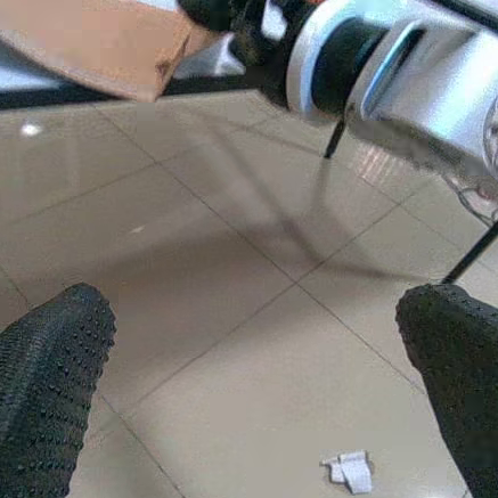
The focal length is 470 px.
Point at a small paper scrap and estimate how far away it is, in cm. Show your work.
Location: (350, 466)
Opposite edges: (330, 477), (370, 471)
Size in the image = √((370 − 330)² + (477 − 471)²) = 40 px
Actual size ≈ 7.1 cm
Depth = focal length × actual size / size in the image = 470 × 7.1 / 40 = 83.4 cm
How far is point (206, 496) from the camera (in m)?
0.753
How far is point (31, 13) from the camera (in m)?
0.281
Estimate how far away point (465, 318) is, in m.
0.080
